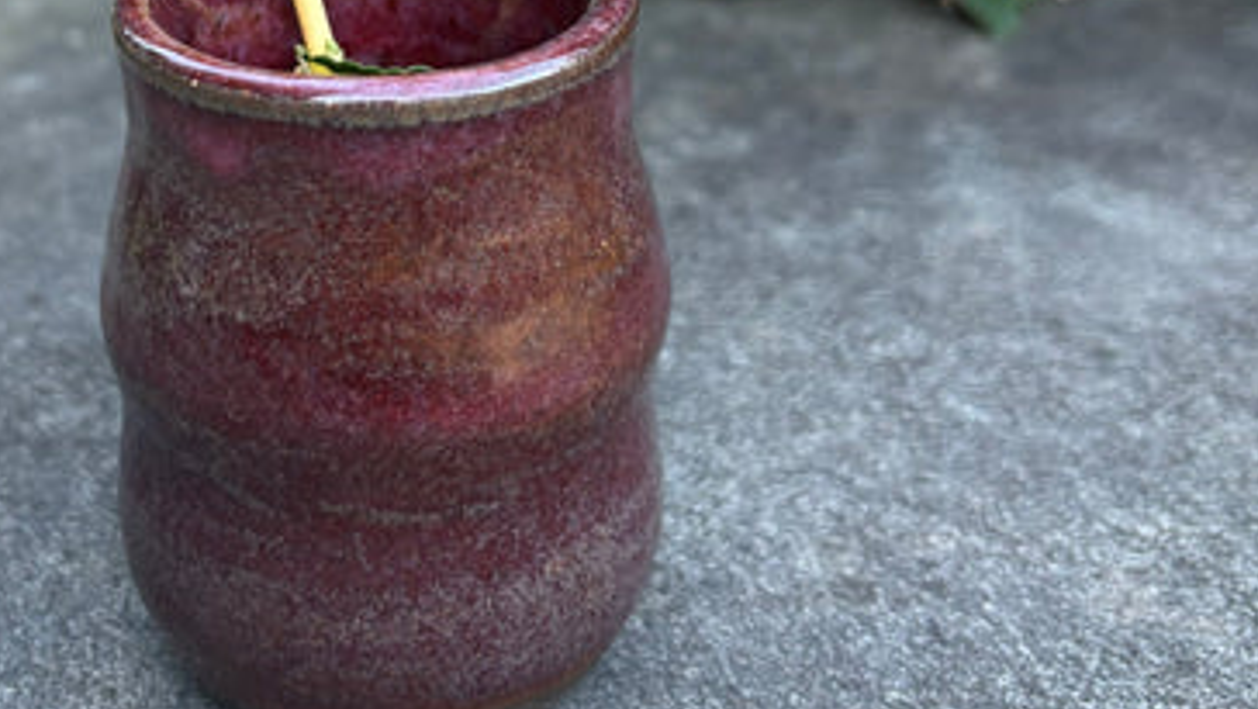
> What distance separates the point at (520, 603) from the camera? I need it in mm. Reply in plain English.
Looks like 331 mm.
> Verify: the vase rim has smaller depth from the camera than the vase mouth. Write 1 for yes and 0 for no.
1
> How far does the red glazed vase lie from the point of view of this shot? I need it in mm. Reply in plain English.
I'd say 319 mm.
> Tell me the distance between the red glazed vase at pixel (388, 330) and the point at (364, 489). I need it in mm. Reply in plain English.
Just about 18 mm.
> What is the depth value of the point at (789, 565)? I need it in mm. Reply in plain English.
Roughly 369 mm.
